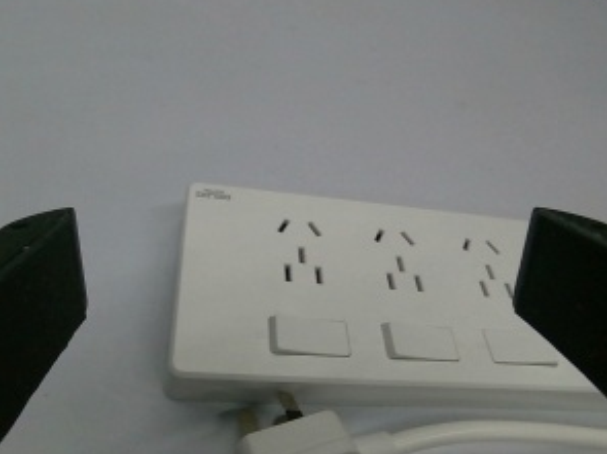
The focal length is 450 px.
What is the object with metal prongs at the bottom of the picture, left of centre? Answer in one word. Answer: Plug
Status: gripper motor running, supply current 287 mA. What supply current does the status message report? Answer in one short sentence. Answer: The supply current is 287 mA.
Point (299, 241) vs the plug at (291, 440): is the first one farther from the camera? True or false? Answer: True
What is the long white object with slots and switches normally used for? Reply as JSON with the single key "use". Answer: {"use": "supplying mains power to several electrical devices"}
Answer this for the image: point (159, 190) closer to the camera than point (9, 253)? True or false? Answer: False
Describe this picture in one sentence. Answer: A white power strip with rows of sockets and switches lies on a pale surface, with a white plug and cable in front of it and two dark gripper fingers at the sides.
